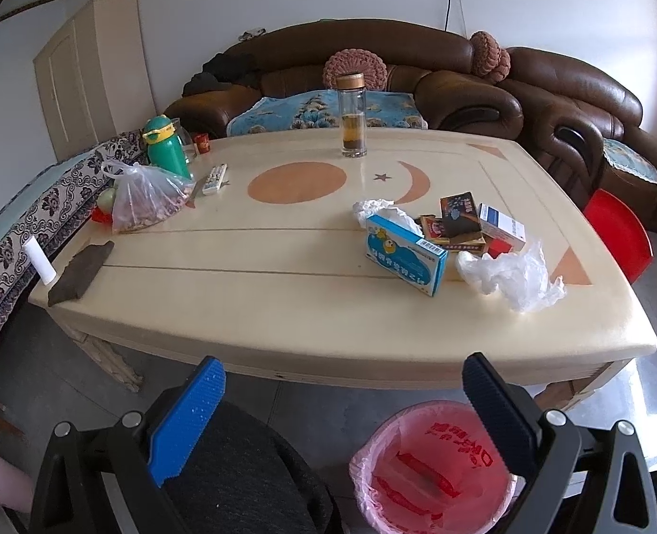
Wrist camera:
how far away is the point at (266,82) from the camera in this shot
I'd say 156.3 centimetres.

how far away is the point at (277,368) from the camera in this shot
I'd say 31.8 centimetres.

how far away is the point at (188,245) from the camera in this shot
I'd say 46.7 centimetres.

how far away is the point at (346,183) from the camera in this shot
I'd say 56.6 centimetres.

